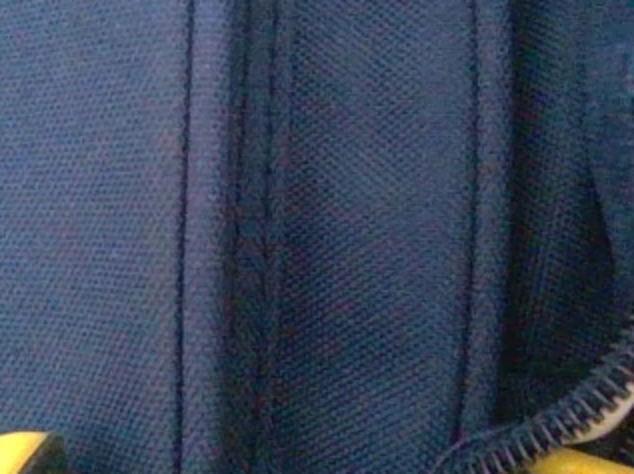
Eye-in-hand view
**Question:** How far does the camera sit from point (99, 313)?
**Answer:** 9.4 cm

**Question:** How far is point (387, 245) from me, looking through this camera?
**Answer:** 9.6 cm

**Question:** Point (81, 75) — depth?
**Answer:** 9.5 cm

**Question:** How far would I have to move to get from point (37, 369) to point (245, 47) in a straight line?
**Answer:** 4.9 cm

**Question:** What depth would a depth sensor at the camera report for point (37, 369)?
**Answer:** 10.0 cm

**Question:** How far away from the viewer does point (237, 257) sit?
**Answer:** 9.2 cm

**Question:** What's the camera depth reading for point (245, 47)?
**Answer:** 9.0 cm

